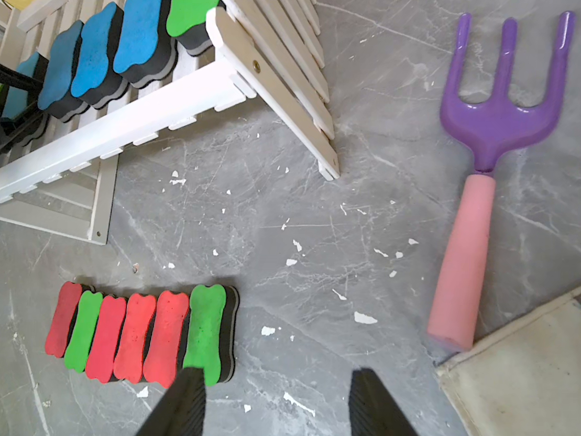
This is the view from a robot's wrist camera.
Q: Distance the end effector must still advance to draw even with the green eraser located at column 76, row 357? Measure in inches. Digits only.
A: 7
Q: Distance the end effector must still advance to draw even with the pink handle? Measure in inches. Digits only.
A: 4
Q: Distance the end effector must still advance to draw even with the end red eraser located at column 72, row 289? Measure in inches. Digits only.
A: 9
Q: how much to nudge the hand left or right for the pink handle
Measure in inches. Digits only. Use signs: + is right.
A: 5
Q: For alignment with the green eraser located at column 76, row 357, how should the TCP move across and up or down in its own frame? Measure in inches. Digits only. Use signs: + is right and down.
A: [-8, 8]
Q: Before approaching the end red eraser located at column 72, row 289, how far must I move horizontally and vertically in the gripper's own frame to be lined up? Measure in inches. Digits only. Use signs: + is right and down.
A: [-8, 7]
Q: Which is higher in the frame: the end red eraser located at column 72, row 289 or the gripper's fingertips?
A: the end red eraser located at column 72, row 289
